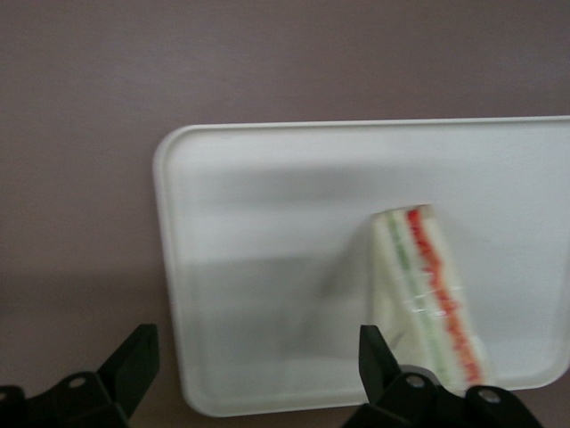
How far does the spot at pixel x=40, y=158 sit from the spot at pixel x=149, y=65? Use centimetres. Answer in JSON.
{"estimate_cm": 11.0}
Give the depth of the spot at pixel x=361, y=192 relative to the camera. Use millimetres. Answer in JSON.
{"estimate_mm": 290}
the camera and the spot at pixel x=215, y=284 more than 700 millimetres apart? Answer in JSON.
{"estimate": false}
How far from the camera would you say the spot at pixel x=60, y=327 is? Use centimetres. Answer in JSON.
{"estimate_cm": 29.9}
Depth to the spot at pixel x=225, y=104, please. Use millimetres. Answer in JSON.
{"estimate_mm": 264}
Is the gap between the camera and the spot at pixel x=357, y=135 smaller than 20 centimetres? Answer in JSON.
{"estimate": false}
